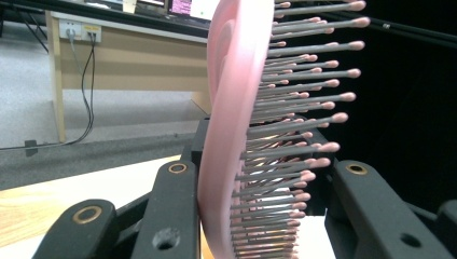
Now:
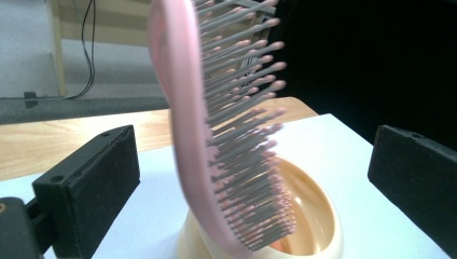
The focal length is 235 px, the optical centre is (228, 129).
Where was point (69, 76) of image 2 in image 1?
[69, 121]
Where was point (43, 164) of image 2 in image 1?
[47, 223]
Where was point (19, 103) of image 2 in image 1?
[20, 151]
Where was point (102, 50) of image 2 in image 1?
[101, 94]
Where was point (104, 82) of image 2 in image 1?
[102, 125]
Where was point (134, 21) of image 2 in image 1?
[130, 68]
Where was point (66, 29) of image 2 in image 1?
[67, 80]
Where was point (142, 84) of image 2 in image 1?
[140, 125]
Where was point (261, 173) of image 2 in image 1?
moved
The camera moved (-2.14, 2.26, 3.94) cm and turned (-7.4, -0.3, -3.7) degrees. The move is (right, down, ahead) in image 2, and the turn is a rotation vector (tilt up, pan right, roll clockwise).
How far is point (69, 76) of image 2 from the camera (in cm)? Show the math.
Same point in image 1: (69, 121)
Lens distortion: small
With the camera's turn undone = (69, 121) rotated by (7.4, 0.3, 3.7) degrees = (70, 80)
Shift in y = 80 - 76 = 4 px, too small to triangulate
Depth ≈ 148.0 cm
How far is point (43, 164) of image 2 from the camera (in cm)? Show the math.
Same point in image 1: (47, 223)
Lens distortion: small
With the camera's turn undone = (47, 223) rotated by (7.4, 0.3, 3.7) degrees = (51, 178)
Shift in y = 178 - 164 = 14 px
Pixels from centre = 178 - 129 = 49 px
Depth = (focal length * move down - pixels from centre * move ahead) / shift = (235 * 2.26 - 49 * 3.94) / 14 = (531.1 - 193.06) / 14 = 338.04 / 14 = 24.1 cm
